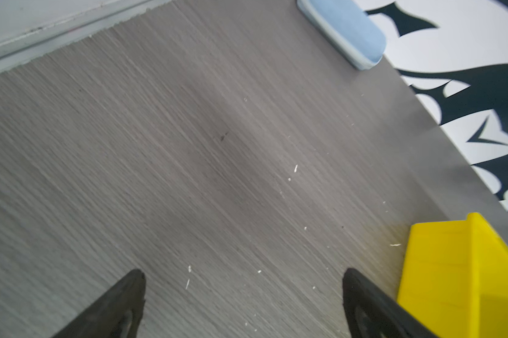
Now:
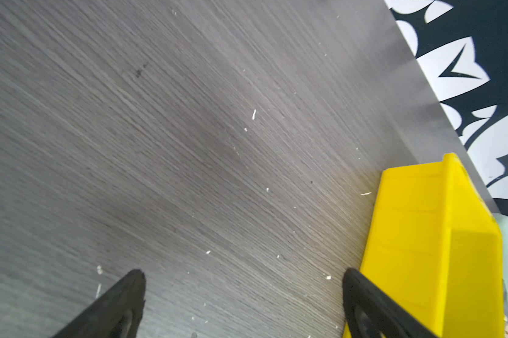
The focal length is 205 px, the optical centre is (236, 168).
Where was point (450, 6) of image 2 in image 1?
[467, 85]
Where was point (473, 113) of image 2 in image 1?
out of view
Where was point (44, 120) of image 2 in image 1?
[170, 166]
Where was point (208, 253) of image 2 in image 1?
[259, 272]
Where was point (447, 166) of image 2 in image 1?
[471, 224]
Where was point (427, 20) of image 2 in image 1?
[447, 95]
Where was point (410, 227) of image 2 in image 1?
[439, 279]
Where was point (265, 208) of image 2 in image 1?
[303, 243]
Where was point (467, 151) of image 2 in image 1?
out of view
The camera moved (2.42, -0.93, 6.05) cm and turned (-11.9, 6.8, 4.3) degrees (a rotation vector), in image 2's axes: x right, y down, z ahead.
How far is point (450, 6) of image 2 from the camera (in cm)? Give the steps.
Same point in image 1: (467, 85)
Lens distortion: small, but non-square pixels can throw off triangulation
Estimated depth ≈ 36.2 cm
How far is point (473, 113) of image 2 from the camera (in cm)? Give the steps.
Same point in image 1: out of view, so can't triangulate
Estimated depth ≈ 46.8 cm
